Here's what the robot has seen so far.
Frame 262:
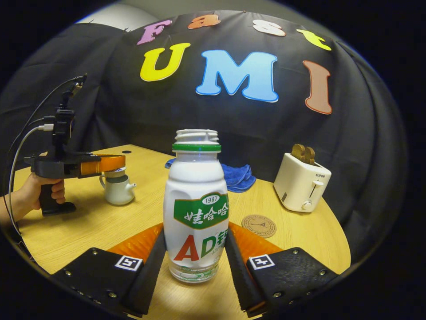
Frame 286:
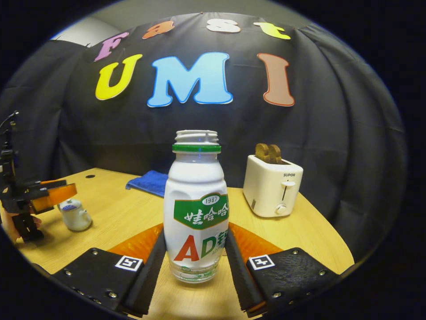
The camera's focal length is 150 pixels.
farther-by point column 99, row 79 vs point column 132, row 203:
11.6cm
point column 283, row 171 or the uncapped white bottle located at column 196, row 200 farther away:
point column 283, row 171
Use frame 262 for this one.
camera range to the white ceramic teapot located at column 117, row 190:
25.6cm
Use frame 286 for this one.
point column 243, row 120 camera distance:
51.9cm
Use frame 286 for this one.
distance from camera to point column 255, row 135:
53.2cm
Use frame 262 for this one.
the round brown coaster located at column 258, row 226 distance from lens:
30.3cm
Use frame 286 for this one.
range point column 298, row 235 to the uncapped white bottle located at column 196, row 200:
34.6cm
